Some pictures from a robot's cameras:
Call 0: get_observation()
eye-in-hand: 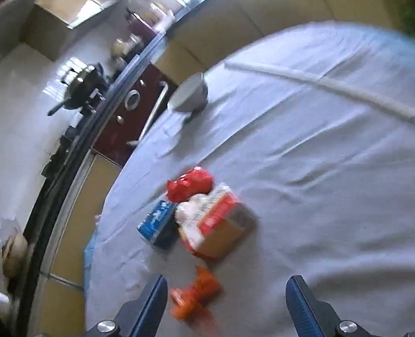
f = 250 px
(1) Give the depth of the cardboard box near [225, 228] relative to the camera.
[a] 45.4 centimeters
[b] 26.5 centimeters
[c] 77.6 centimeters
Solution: b
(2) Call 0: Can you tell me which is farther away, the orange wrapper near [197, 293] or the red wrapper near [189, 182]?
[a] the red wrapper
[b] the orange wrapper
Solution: a
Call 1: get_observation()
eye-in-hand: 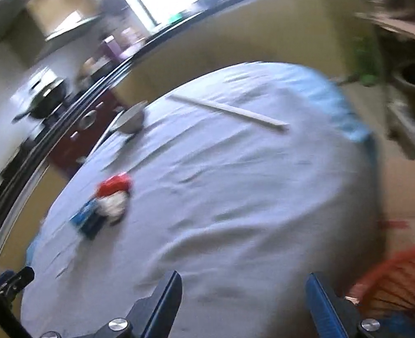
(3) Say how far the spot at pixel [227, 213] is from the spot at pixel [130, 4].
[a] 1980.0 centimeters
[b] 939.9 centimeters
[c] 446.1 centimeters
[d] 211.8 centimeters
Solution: d
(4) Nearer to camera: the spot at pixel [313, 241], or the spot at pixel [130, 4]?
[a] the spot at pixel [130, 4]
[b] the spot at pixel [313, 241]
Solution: b
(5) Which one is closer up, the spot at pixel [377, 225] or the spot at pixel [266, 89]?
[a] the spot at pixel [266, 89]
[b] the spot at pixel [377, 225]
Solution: b
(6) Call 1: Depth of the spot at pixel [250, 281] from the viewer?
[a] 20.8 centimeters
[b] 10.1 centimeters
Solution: a
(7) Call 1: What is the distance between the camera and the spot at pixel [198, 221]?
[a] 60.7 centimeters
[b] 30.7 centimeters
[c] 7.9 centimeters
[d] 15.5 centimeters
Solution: b
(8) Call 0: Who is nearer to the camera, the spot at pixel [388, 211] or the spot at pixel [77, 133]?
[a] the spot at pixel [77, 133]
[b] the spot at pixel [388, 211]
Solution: b
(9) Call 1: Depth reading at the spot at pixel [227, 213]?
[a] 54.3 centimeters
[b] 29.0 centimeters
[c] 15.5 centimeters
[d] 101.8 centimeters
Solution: b
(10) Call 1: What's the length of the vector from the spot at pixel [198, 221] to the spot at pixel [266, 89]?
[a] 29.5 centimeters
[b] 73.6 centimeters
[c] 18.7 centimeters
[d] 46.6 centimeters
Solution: a
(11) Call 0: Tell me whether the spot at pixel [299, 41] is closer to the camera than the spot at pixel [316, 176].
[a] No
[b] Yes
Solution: a
